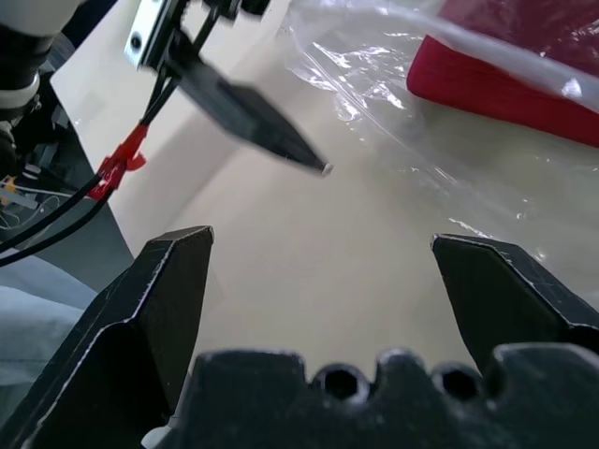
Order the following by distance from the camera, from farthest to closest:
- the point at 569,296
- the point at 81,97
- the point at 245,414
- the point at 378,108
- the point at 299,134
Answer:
the point at 81,97, the point at 378,108, the point at 299,134, the point at 569,296, the point at 245,414

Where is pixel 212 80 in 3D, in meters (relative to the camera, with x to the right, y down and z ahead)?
(-0.032, -0.056, 0.143)

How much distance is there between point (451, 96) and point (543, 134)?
4.2 centimetres

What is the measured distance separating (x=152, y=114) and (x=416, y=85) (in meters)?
0.143

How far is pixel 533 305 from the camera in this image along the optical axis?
2.52 inches

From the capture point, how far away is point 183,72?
0.481ft

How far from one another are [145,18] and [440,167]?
139mm

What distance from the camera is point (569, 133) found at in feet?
0.469

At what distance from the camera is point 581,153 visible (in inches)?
5.58

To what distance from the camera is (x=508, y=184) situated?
0.152 metres

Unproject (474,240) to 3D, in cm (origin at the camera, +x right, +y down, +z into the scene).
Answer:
(4.1, 0.4, 8.4)

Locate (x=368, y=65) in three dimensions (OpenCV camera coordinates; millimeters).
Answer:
(41, -88, 205)

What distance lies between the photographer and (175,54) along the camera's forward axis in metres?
0.147

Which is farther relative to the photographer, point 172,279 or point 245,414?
point 172,279

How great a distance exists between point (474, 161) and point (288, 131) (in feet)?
0.285

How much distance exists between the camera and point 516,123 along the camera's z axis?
0.159 meters

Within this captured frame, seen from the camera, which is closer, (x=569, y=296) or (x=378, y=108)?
(x=569, y=296)

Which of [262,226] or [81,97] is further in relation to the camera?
[81,97]

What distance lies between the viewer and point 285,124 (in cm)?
13.6

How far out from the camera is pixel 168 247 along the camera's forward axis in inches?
2.94

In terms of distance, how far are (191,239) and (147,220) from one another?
0.209m

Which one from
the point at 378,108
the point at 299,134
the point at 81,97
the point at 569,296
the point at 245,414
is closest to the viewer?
the point at 245,414

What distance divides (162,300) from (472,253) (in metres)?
0.066
